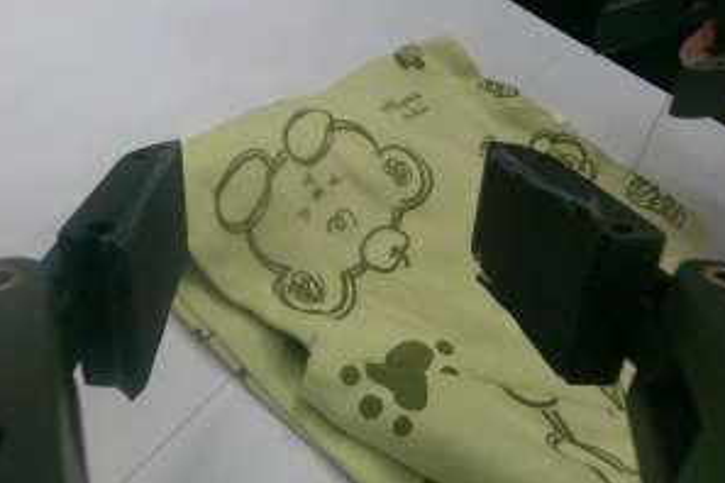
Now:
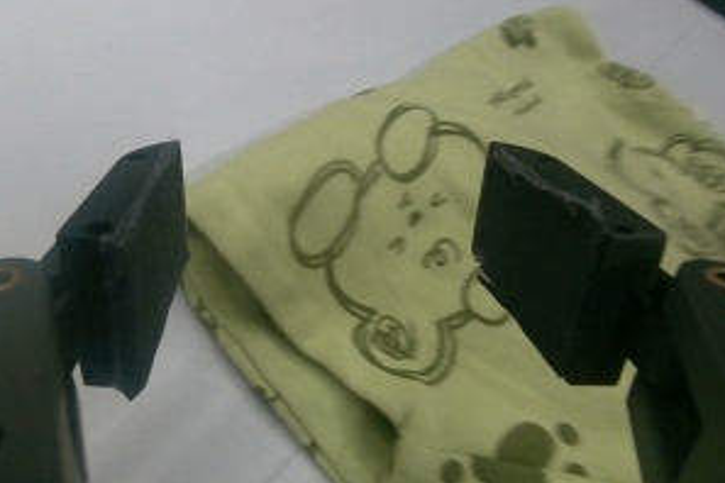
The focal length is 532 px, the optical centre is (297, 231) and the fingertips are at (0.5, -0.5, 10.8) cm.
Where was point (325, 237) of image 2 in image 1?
[245, 209]
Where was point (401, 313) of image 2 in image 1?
[311, 268]
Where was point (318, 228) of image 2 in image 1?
[238, 201]
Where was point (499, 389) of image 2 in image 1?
[390, 318]
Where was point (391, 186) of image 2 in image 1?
[296, 168]
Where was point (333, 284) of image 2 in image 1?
[253, 246]
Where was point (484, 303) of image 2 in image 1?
[378, 257]
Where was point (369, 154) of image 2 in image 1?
[277, 144]
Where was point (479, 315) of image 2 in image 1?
[374, 266]
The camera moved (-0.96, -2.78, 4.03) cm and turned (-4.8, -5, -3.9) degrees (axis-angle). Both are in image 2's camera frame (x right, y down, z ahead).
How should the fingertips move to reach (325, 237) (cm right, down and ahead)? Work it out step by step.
In image 1: (245, 209)
Lens distortion: small
With the camera's turn undone = (245, 209) rotated by (4.8, 5, 3.9) degrees = (295, 162)
Disparity in y = 162 − 237 = -75 px
Pixels from centre = 162 − 231 = -69 px
Depth = (focal length × move down − pixels from centre × move ahead) / disparity = (532 × (-2.78) − (-69) × 4.03) / (-75) = (-1478.96 − (-278.07)) / (-75) = -1200.89 / (-75) = 16.0 cm
Right of the camera = (x − centre x) × depth / focal length = (325 − 297) × 16.0 / 532 = 0.8 cm
Down from the camera = (y − centre y) × depth / focal length = (237 − 231) × 16.0 / 532 = 0.2 cm
Offset = (right, down, depth) − fingertips = (0.8, 0.2, 16.0) − (0.5, -0.5, 10.8) = (0.3, 0.7, 5.2) cm
If I closed now, would that point be between the fingertips? no
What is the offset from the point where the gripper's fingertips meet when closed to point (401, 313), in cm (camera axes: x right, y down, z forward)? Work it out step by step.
In image 1: (311, 268)
Lens distortion: small
With the camera's turn undone = (311, 268) rotated by (4.8, 5, 3.9) degrees = (357, 226)
Disparity in y = 226 − 313 = -87 px
Pixels from centre = 226 − 231 = -5 px
Depth = (focal length × move down − pixels from centre × move ahead) / disparity = (532 × (-2.78) − (-5) × 4.03) / (-87) = (-1478.96 − (-20.15)) / (-87) = -1458.81 / (-87) = 16.8 cm
Right of the camera = (x − centre x) × depth / focal length = (401 − 297) × 16.8 / 532 = 3.3 cm
Down from the camera = (y − centre y) × depth / focal length = (313 − 231) × 16.8 / 532 = 2.6 cm
Offset = (right, down, depth) − fingertips = (3.3, 2.6, 16.8) − (0.5, -0.5, 10.8) = (2.8, 3.1, 6.0) cm
If I closed now, would that point be between the fingertips? no
